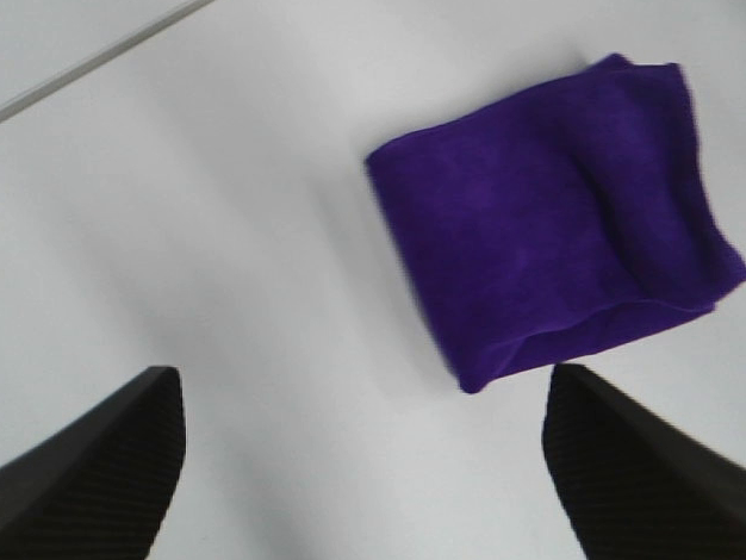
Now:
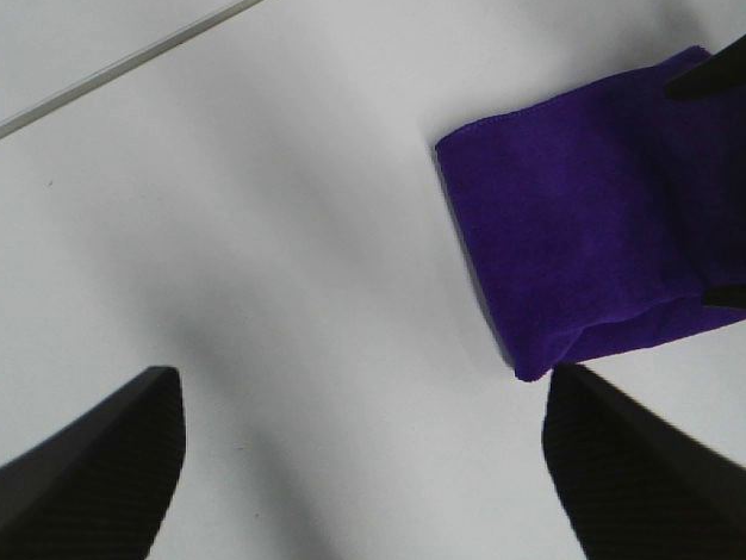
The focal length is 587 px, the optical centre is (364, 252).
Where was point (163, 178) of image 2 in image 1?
[87, 207]
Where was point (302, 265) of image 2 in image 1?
[235, 289]
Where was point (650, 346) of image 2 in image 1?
[593, 352]
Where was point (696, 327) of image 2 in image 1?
[634, 329]
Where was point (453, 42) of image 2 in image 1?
[379, 58]
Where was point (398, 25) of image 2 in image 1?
[323, 44]
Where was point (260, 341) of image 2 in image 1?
[194, 369]
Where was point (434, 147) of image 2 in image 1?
[365, 161]
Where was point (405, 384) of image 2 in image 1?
[347, 404]
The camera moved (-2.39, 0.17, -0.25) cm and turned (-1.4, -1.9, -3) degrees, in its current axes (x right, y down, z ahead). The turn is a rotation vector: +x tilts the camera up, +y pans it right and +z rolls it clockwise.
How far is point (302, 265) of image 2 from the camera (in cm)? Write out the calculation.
In image 1: (235, 289)
Lens distortion: small
With the camera's turn undone = (235, 289) rotated by (1.4, 1.9, 3) degrees = (254, 268)
Disparity in x = 254 − 302 = -48 px
Pixels from centre = 254 − 364 = -110 px
Depth = (focal length × move right − pixels from centre × move ahead) / disparity = (587 × (-2.39) − (-110) × (-0.25)) / (-48) = (-1402.93 − 27.5) / (-48) = -1430.43 / (-48) = 29.8 cm
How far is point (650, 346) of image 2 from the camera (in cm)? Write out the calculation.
In image 1: (593, 352)
Lens distortion: small
With the camera's turn undone = (593, 352) rotated by (1.4, 1.9, 3) degrees = (609, 351)
Disparity in x = 609 − 650 = -41 px
Pixels from centre = 609 − 364 = 245 px
Depth = (focal length × move right − pixels from centre × move ahead) / disparity = (587 × (-2.39) − 245 × (-0.25)) / (-41) = (-1402.93 − (-61.25)) / (-41) = -1341.68 / (-41) = 32.7 cm
